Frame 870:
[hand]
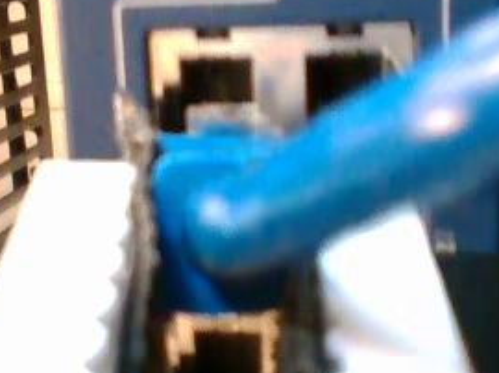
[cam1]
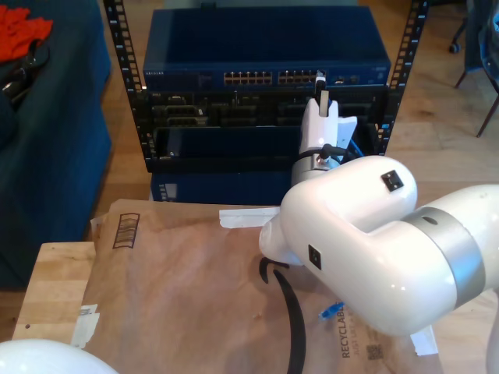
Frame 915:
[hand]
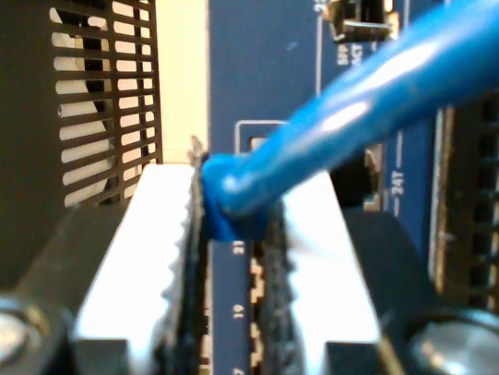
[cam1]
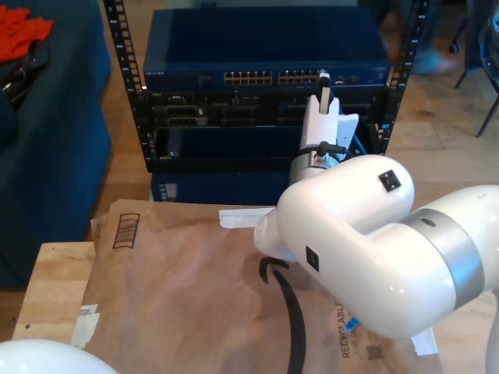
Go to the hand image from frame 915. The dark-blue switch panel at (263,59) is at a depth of 4.3 inches.
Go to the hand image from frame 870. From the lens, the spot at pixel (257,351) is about 4.7 inches away.
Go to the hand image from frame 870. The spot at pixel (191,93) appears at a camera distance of 4.5 inches.
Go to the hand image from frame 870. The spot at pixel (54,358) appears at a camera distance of 3.0 inches.
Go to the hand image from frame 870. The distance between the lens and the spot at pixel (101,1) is 4.4 inches.
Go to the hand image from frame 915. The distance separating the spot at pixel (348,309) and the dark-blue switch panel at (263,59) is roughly 2.3 inches.
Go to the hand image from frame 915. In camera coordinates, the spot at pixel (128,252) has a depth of 3.1 inches.
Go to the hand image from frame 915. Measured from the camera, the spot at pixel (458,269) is 4.0 inches away.
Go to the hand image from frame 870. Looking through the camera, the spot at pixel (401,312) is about 3.3 inches away.
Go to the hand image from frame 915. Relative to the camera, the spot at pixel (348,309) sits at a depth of 2.7 inches.
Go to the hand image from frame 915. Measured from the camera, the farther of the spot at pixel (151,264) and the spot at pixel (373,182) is the spot at pixel (373,182).
